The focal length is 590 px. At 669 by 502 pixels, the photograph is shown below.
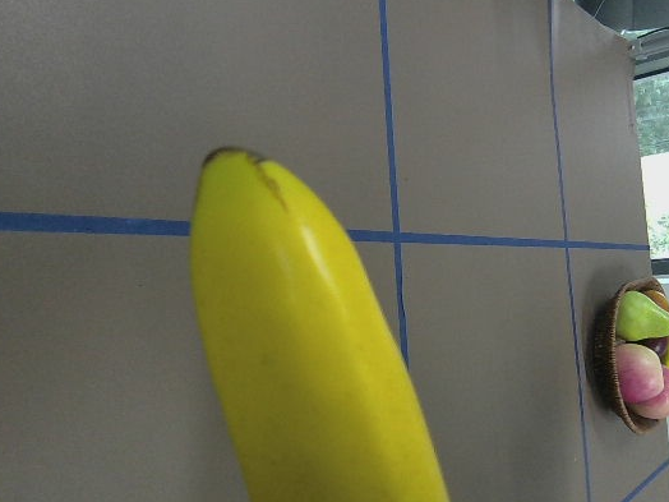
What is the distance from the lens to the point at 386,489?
124 millimetres

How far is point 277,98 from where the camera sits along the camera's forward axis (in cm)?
46.1

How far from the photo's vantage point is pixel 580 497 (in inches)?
31.94

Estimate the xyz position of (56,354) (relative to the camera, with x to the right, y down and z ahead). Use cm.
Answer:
(-15.3, 5.7, 32.5)

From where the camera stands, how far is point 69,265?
334 mm

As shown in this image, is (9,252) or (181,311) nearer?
(9,252)

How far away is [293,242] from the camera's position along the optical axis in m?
0.13

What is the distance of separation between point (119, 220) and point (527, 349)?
0.55m

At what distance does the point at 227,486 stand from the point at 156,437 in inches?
2.66

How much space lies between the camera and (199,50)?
0.41m

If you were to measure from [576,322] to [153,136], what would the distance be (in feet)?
2.24

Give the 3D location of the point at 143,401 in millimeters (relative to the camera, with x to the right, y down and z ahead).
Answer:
(-116, 92, 361)

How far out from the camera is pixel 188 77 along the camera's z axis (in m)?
0.40

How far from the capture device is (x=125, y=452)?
35.0cm

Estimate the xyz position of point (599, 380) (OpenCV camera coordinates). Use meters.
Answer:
(0.398, 0.194, 0.897)

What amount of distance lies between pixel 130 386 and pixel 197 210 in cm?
24.1

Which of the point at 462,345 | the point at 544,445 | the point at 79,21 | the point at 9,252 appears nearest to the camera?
the point at 9,252

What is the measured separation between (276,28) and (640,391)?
79.5 centimetres

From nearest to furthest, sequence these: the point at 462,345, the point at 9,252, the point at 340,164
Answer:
the point at 9,252 < the point at 340,164 < the point at 462,345

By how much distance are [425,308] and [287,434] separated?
46.4 cm

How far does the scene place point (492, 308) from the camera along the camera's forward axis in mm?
681

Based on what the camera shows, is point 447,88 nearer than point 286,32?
No
